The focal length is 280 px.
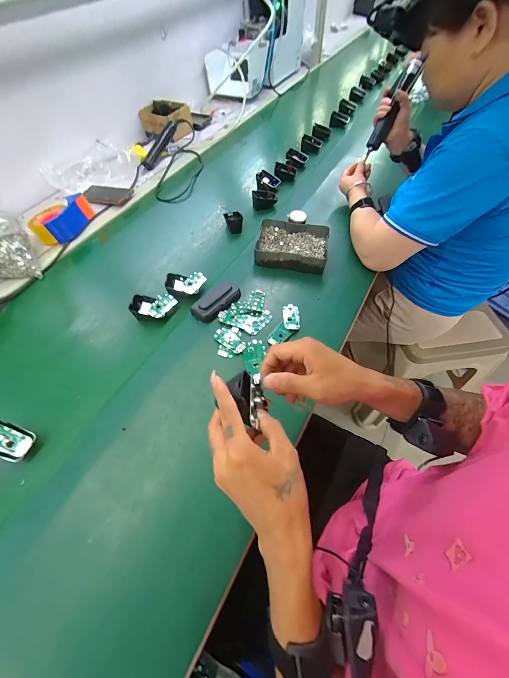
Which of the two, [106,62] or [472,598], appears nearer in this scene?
[472,598]

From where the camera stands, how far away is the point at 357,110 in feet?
3.744

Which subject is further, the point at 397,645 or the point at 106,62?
the point at 106,62

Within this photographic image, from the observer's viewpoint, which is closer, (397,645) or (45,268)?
(397,645)

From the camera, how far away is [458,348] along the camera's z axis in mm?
793

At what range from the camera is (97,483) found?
1.298 feet

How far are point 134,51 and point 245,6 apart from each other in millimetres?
578

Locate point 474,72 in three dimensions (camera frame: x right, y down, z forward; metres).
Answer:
(0.380, -0.462, 0.481)

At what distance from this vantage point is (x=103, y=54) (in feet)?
3.460

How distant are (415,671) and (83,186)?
1.177m

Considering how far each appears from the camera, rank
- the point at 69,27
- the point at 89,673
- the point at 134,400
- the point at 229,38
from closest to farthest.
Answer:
the point at 89,673 < the point at 134,400 < the point at 69,27 < the point at 229,38

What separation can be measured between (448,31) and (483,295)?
1.631ft

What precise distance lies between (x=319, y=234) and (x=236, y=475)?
1.915ft

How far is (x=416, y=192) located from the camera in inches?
20.28

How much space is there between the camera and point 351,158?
940 mm

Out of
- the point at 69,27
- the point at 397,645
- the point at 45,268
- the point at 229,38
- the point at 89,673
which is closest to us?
the point at 397,645

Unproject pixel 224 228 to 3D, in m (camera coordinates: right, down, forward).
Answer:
(-0.080, -0.290, 0.721)

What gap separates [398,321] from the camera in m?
0.747

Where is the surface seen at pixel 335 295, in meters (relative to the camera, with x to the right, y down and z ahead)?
(0.170, -0.092, 0.589)

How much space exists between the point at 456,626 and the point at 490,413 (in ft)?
0.768

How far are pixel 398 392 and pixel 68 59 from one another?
1653 millimetres

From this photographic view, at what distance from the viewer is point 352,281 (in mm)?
603

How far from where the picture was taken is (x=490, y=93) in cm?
45.8
